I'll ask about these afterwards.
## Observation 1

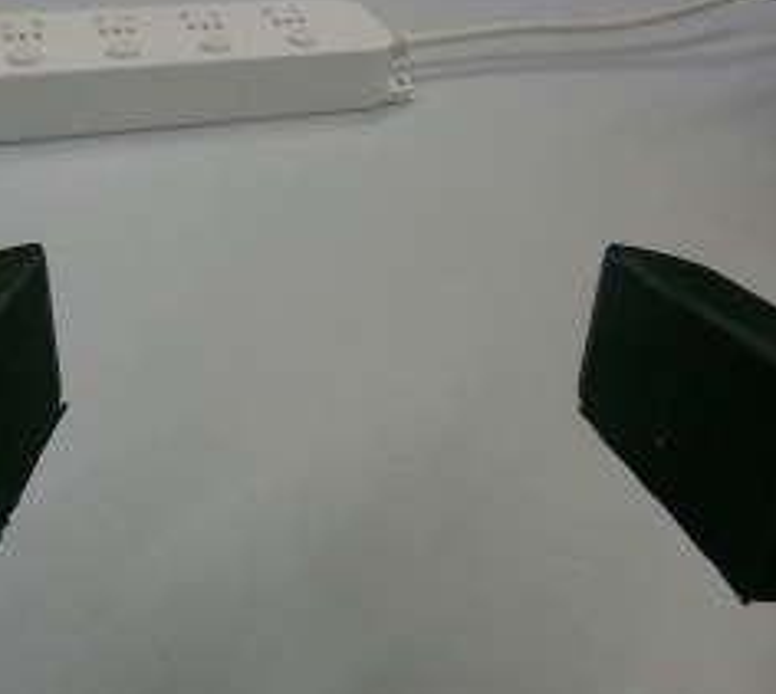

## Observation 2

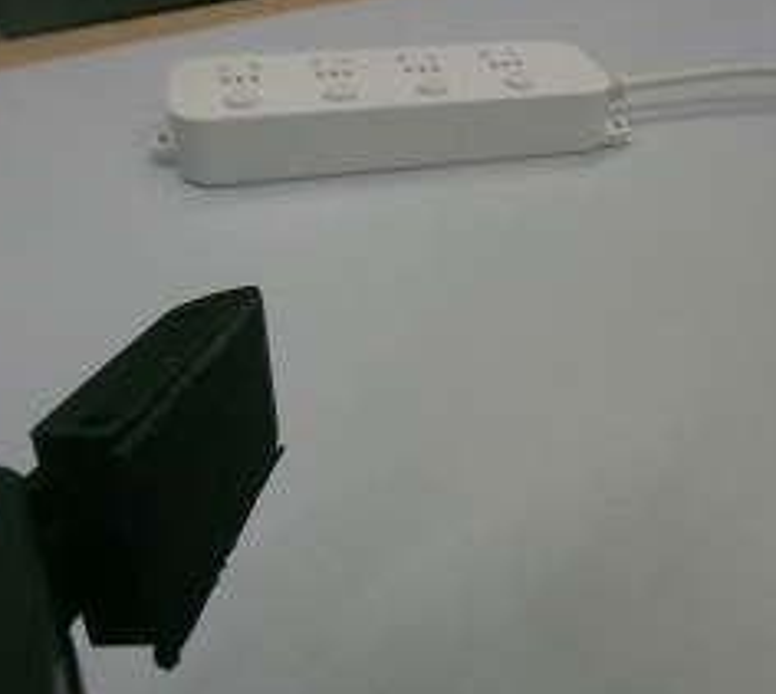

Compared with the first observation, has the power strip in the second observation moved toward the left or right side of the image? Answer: right
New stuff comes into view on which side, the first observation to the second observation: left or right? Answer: left
